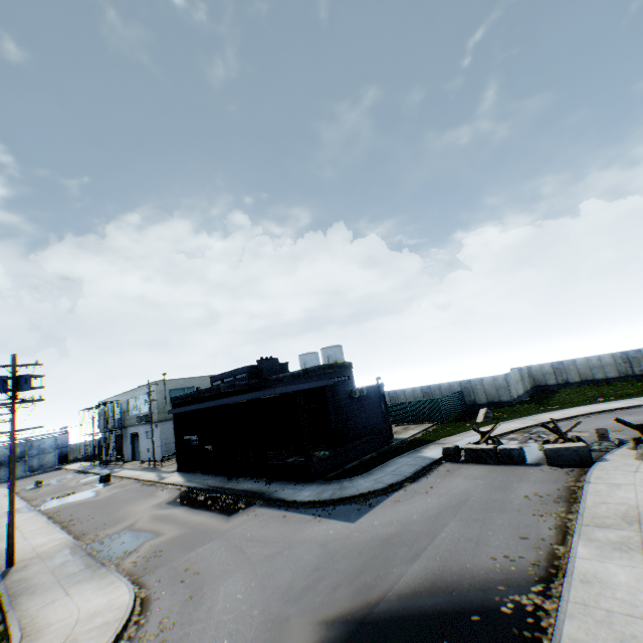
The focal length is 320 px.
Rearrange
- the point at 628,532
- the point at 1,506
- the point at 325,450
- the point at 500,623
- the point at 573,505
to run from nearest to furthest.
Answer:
the point at 500,623 < the point at 628,532 < the point at 573,505 < the point at 325,450 < the point at 1,506

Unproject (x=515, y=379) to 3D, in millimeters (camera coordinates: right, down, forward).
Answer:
(22808, 6778, 37719)

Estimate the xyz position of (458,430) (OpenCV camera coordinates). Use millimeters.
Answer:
(11477, 9123, 26906)

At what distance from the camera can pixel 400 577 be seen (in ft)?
30.3

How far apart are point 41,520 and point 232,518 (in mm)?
16161

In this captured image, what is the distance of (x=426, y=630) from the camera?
719cm

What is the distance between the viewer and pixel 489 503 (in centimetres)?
1283

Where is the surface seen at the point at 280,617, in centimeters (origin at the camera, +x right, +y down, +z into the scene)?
(-107, 779, 847)

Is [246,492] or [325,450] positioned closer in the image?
[246,492]

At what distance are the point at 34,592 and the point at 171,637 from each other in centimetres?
771

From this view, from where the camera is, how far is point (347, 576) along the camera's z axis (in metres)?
9.75

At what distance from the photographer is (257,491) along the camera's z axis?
19.6 m

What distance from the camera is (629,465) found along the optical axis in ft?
44.5

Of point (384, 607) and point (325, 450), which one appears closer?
point (384, 607)

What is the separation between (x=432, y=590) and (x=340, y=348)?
51.2 m

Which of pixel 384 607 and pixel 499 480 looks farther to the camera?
pixel 499 480

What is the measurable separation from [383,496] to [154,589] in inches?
390

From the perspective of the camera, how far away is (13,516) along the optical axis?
50.1 ft

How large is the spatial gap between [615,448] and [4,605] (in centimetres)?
2637

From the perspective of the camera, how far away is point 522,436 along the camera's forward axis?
72.3 feet

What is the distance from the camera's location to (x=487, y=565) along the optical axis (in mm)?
9062

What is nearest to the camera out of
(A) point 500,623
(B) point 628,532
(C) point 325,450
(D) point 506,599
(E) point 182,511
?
(A) point 500,623

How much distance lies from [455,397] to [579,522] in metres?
26.6
